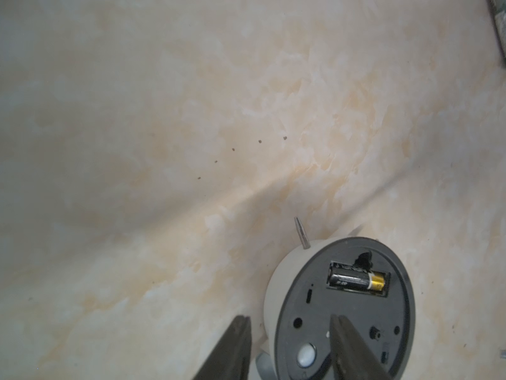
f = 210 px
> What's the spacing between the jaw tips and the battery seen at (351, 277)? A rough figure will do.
7 centimeters.
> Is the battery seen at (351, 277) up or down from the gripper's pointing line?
Down.
